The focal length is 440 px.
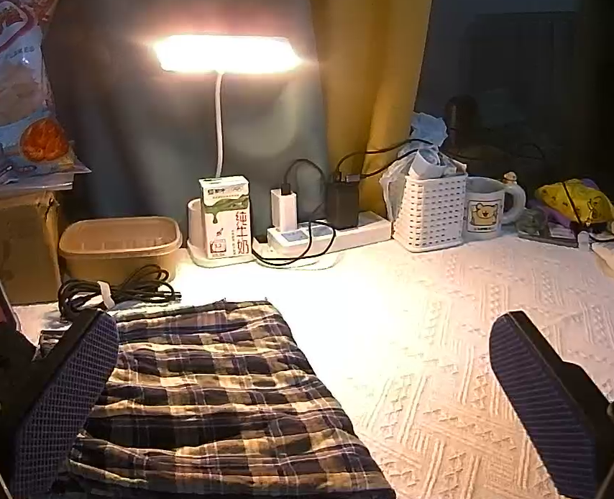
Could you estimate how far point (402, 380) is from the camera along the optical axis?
0.40 meters

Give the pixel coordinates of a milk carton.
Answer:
(227, 221)

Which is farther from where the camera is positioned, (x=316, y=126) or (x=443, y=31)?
(x=443, y=31)

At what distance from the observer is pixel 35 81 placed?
1.505 ft

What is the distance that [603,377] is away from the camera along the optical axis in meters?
0.36

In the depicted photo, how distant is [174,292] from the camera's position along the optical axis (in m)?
0.51

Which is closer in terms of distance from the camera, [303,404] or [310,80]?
[303,404]

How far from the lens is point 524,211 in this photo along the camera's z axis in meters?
0.66

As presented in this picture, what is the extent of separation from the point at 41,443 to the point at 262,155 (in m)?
0.58

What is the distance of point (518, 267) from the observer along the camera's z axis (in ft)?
1.91

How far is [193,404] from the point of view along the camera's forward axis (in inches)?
12.03

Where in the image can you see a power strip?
(322, 234)

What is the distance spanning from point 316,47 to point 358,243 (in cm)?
29.8

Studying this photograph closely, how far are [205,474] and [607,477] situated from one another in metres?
0.24

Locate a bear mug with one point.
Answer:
(488,210)

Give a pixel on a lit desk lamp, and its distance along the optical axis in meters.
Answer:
(226,53), 0.464 meters

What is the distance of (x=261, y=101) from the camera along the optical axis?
1.831 feet

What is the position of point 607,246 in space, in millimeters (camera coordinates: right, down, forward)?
(456, 12, 561)

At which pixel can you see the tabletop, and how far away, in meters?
(452, 361), 0.420 meters

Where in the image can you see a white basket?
(428, 203)

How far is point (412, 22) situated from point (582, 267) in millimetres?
437

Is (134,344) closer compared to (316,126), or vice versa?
(134,344)

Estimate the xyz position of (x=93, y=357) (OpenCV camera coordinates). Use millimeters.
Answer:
(-48, 26, 91)
